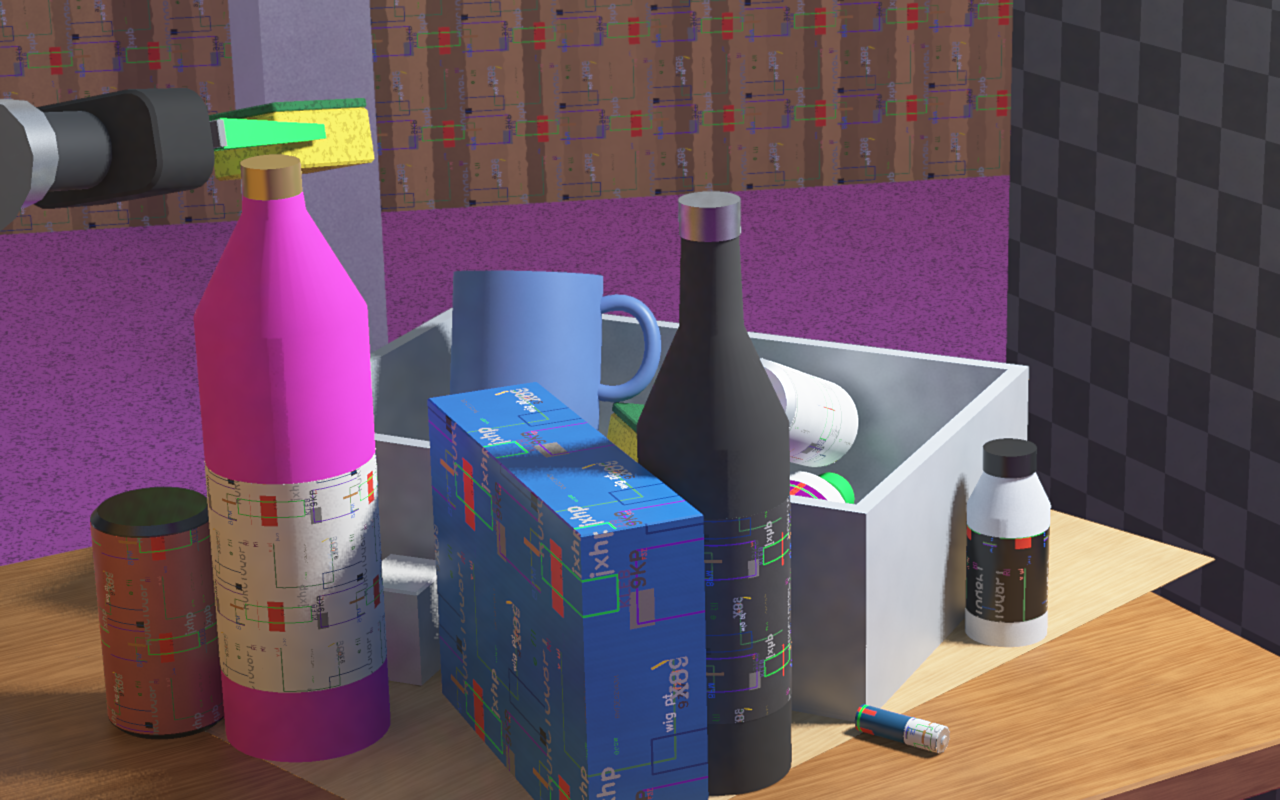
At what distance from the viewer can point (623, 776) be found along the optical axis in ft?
4.473

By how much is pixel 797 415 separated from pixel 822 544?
0.139m

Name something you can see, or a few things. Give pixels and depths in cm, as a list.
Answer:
- battery [902,728]: 148.4 cm
- box [567,601]: 134.6 cm

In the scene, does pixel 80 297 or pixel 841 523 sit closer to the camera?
pixel 841 523

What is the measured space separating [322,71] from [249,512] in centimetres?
262.6

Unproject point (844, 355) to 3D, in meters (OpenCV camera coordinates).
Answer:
(0.125, -0.027, 1.737)

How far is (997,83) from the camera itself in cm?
502.6

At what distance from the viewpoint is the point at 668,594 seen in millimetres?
1343

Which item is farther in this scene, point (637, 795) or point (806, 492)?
point (806, 492)

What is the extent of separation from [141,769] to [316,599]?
13.3cm

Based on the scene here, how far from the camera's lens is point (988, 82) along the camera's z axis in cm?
502.3

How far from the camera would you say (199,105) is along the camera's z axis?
162.1cm

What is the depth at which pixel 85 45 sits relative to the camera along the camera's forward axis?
4782 millimetres

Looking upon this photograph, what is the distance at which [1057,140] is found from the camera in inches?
79.81

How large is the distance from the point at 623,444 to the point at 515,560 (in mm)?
302

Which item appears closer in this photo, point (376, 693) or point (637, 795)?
point (637, 795)

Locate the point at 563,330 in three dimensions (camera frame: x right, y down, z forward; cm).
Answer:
(-4.5, -4.1, 169.4)

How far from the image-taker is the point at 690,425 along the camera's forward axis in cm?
138.2
